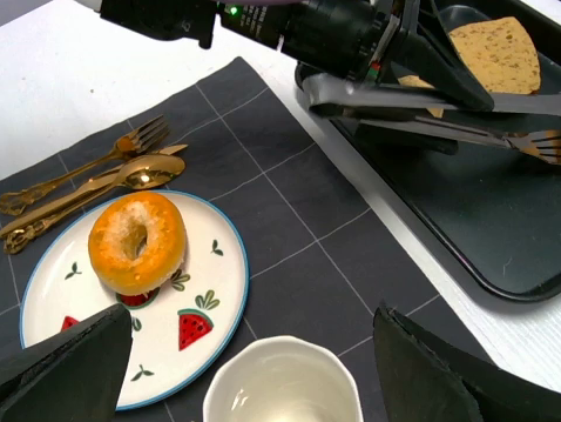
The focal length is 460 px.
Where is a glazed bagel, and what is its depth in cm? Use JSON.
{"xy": [136, 240], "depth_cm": 40.4}
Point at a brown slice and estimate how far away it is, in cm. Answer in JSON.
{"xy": [497, 49], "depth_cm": 44.2}
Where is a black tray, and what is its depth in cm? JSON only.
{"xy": [531, 228], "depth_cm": 37.4}
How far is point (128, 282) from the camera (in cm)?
37.7
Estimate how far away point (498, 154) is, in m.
0.413
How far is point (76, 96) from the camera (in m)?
0.569
